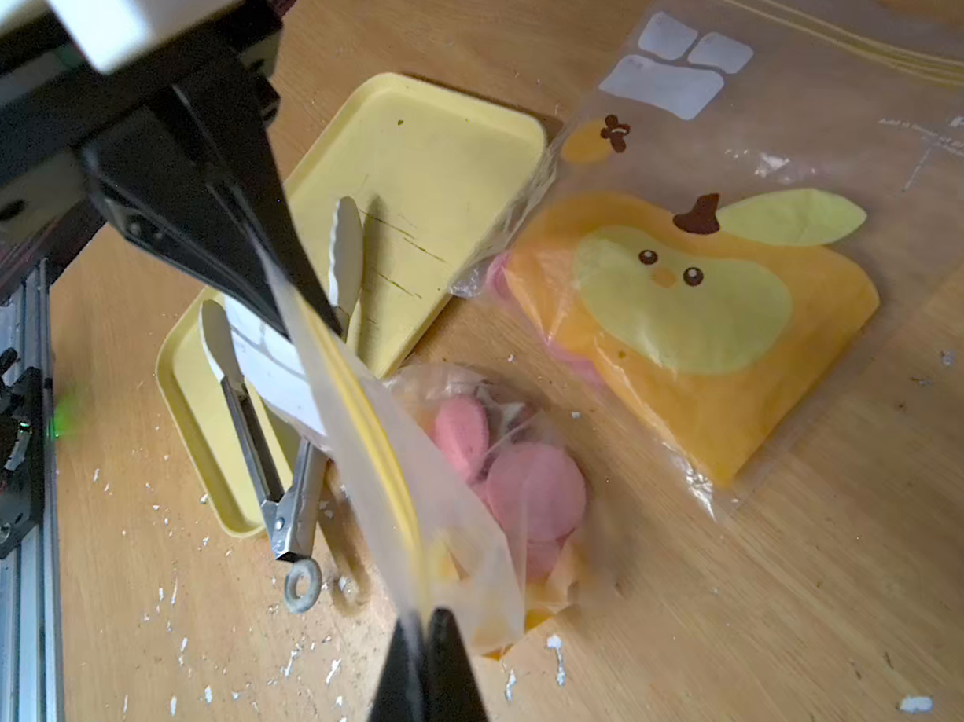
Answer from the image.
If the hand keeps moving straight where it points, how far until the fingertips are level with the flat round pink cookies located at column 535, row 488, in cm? Looks like 11.5 cm.
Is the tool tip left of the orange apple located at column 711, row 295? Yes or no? Yes
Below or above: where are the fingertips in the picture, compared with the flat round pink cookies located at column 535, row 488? The fingertips appear below the flat round pink cookies located at column 535, row 488 in the picture.
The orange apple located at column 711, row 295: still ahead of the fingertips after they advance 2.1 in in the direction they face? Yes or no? Yes
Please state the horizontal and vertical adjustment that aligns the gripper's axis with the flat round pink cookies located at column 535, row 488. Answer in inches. You'd move 2.0 in right and 2.7 in down.
